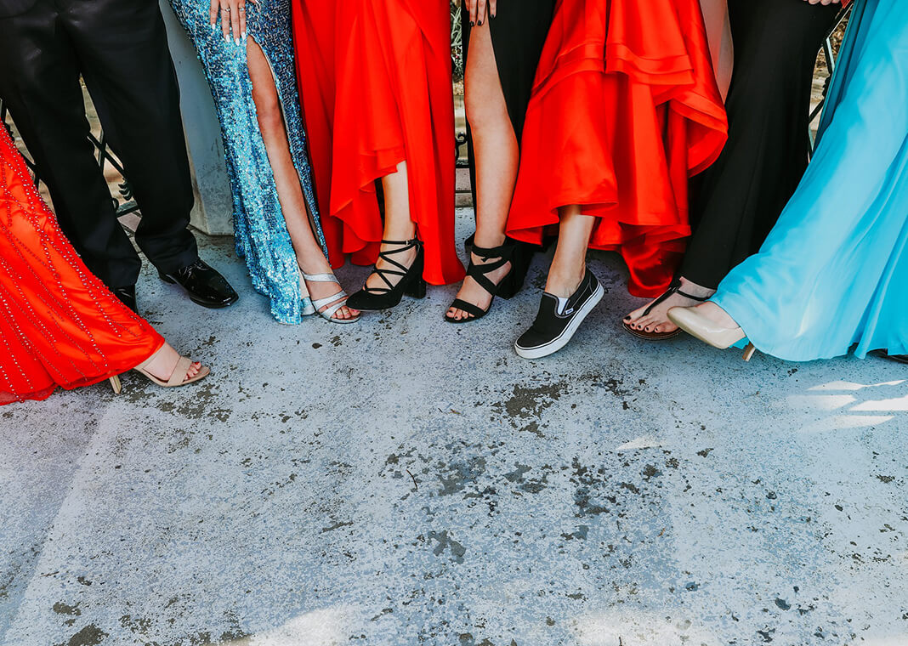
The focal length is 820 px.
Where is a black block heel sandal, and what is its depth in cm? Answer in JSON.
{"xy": [507, 282], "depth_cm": 180.9}
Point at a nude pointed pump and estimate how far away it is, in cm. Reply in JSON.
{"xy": [709, 331], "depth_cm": 147.3}
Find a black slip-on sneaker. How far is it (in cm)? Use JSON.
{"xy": [558, 320], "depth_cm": 165.2}
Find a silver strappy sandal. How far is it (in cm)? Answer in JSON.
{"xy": [330, 299], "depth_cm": 179.3}
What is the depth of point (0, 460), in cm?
147.1
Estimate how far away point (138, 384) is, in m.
1.622
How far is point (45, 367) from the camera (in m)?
1.561
